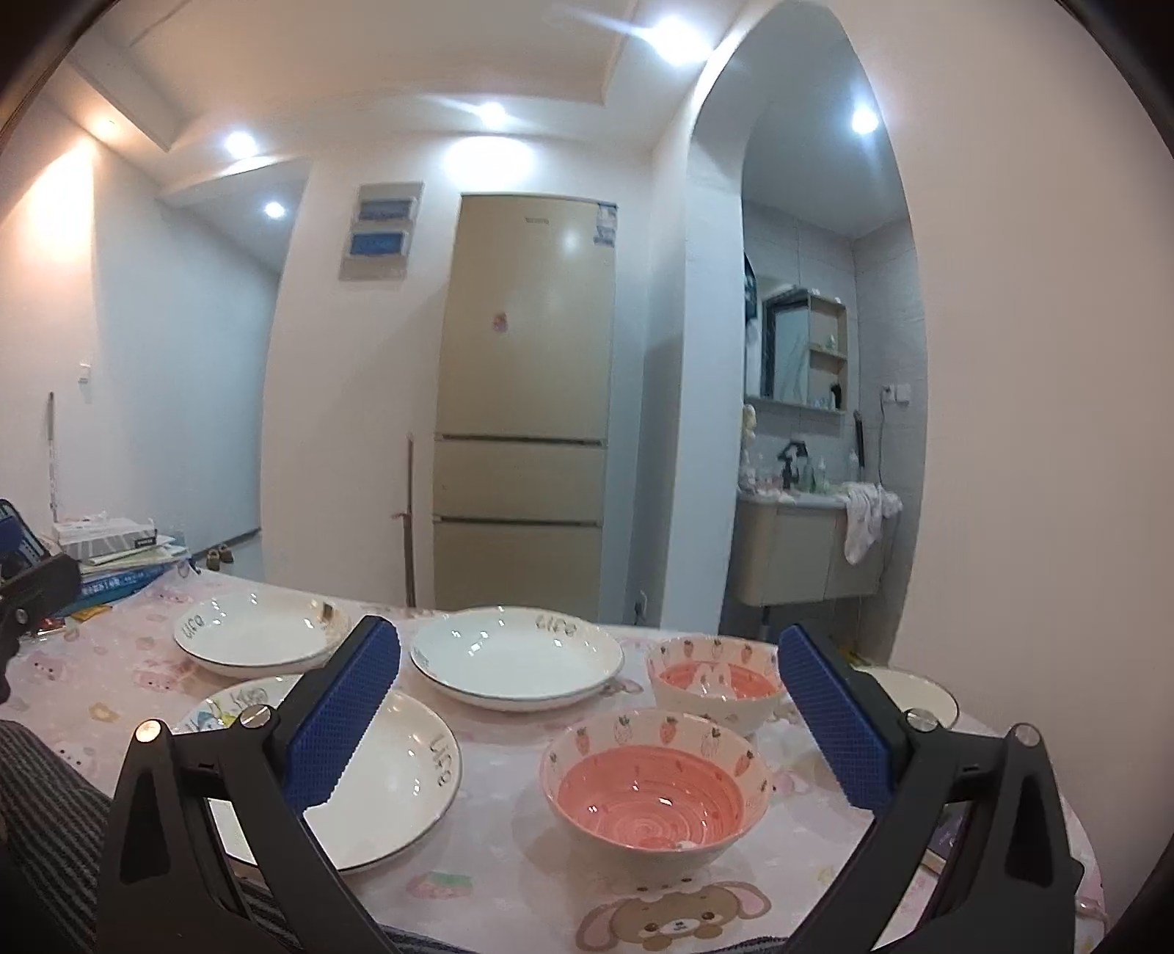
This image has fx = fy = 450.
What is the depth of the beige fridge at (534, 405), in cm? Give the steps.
True size ≈ 51.0 cm
Opposite edges: (438, 401), (608, 409)
Size in the image = √((608 − 438)² + (409 − 401)²) = 170 px
Distance = focal length × true size / size in the image = 450 × 51.0 / 170 = 135.0 cm
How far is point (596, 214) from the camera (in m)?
1.274
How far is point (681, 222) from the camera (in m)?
1.436
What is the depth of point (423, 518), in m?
1.550
